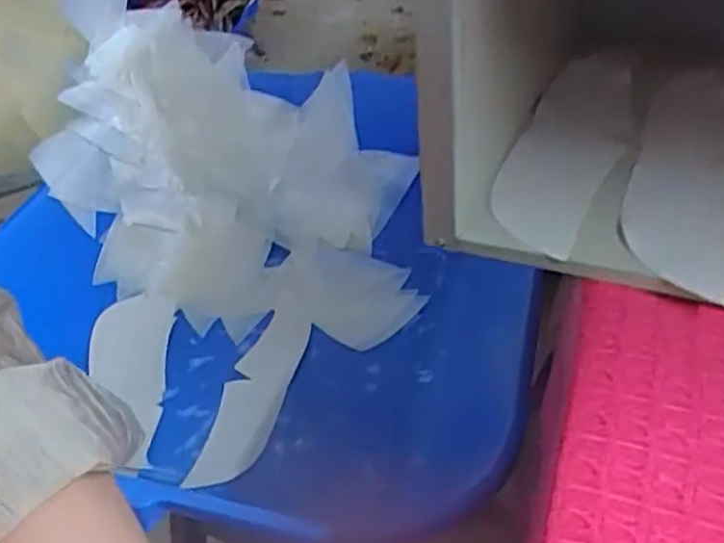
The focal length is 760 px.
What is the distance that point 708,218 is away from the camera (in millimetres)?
437

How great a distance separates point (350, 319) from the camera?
33.87 inches

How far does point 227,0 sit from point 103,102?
1.881m

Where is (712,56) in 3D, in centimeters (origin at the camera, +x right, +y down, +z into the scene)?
(24.8, -15.4, 56.2)

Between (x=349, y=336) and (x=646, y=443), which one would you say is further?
(x=349, y=336)

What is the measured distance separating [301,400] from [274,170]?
32.7cm

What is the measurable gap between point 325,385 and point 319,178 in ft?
0.957

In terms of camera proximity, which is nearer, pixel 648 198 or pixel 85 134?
pixel 648 198

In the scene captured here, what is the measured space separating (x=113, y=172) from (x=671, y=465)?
729 millimetres

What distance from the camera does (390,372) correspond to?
2.596 ft

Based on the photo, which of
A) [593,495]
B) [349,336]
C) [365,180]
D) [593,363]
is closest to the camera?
[593,495]

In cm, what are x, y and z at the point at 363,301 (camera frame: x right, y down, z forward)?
(-0.2, 3.4, 87.5)

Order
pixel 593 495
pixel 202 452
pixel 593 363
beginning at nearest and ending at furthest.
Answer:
pixel 593 495, pixel 593 363, pixel 202 452

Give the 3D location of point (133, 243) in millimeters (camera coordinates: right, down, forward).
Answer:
(-278, -35, 890)

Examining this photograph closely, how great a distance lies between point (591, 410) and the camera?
13.87 inches

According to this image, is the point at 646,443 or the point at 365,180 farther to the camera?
the point at 365,180

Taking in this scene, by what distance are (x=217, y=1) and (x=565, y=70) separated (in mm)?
2279

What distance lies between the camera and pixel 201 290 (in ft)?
2.950

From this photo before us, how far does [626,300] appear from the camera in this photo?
0.399 m

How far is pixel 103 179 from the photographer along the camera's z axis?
870mm

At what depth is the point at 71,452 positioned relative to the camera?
0.846 ft

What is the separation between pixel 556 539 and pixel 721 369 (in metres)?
0.122

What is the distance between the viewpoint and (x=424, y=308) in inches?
33.80
